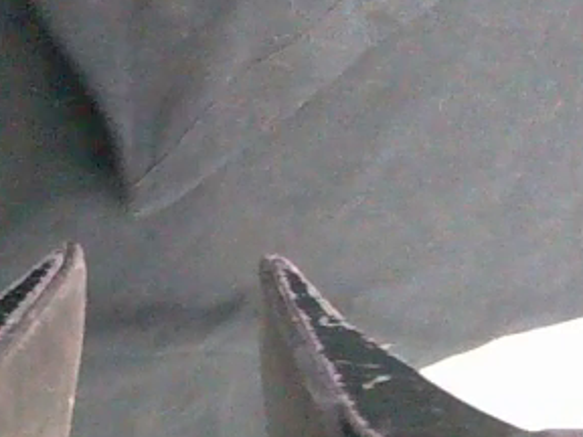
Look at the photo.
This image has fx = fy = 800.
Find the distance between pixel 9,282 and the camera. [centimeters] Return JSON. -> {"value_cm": 16.8}
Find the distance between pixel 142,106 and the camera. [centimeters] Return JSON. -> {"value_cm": 16.6}
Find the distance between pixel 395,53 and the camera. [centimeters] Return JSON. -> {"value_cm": 20.5}
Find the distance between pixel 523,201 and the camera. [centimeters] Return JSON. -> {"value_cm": 28.1}
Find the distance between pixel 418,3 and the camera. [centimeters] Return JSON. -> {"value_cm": 19.9}
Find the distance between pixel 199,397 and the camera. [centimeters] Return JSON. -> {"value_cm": 23.0}
